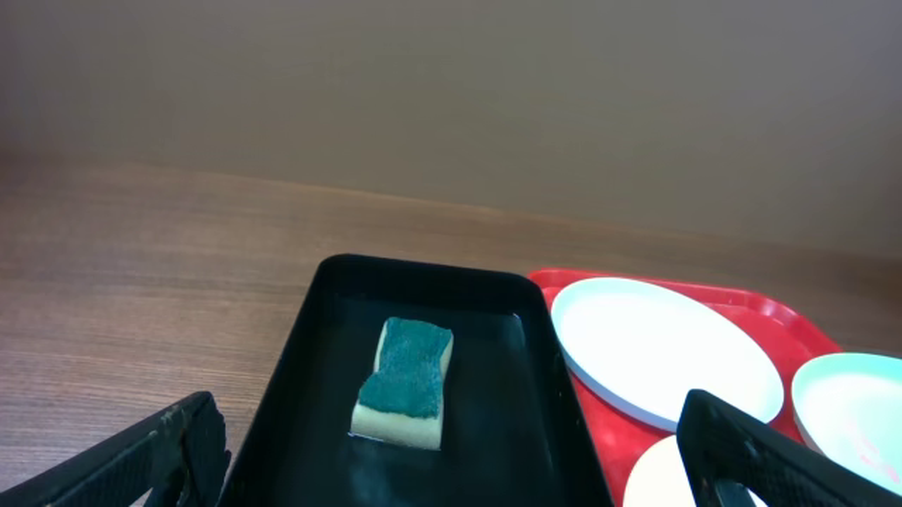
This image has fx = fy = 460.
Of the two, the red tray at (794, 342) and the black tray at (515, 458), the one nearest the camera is the black tray.
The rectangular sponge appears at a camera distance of 27 centimetres.
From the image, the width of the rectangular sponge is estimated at 5 centimetres.
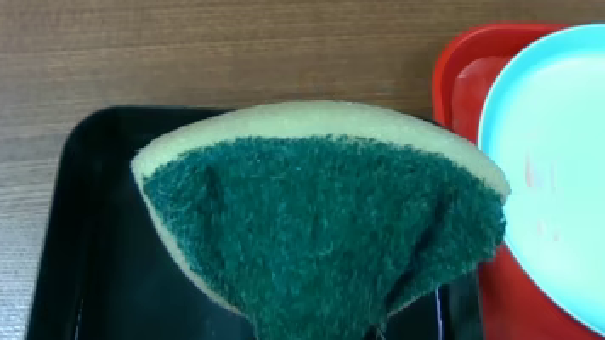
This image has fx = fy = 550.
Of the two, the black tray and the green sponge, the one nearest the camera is the green sponge.
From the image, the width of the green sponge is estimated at 4 centimetres.
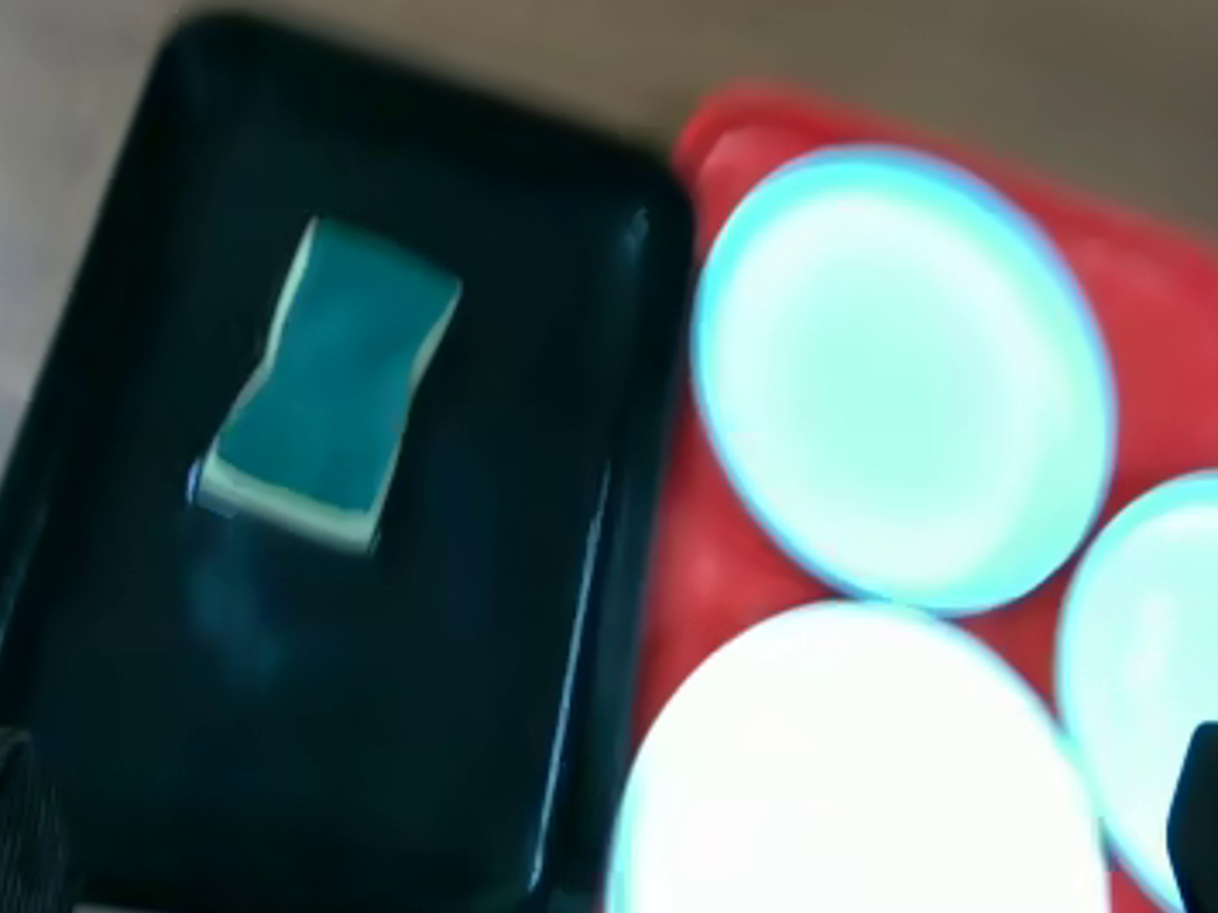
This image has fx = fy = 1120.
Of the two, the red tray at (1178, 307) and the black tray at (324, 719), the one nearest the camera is the black tray.
